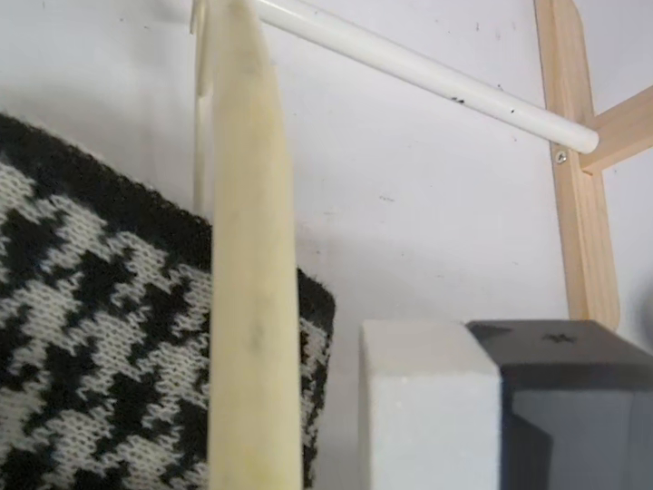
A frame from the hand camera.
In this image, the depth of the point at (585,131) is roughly 38.1 cm.
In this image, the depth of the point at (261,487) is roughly 7.4 cm.
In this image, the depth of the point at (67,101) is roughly 23.3 cm.
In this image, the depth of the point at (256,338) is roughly 8.2 cm.
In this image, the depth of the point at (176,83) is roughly 26.3 cm.
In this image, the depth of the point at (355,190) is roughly 30.2 cm.
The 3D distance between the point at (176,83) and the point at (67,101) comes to 4.8 cm.
